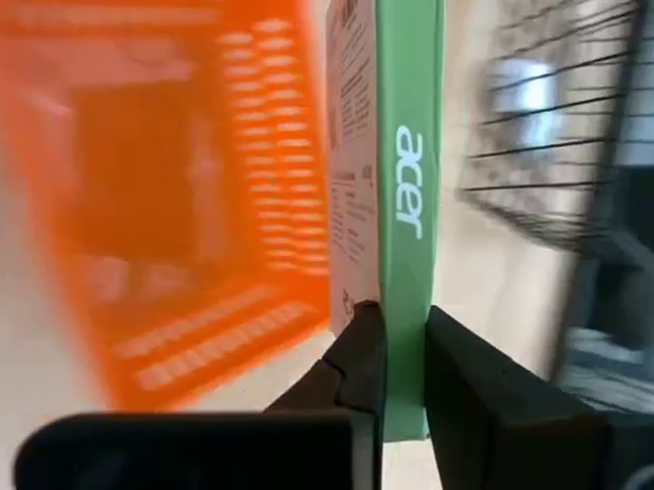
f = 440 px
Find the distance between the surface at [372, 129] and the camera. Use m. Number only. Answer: 0.09
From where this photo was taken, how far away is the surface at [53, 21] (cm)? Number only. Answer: 18
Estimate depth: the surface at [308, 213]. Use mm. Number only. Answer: 257
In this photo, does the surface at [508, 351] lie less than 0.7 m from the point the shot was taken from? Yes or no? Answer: Yes
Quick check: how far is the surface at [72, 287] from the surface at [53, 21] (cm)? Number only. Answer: 11
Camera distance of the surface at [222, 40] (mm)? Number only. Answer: 220
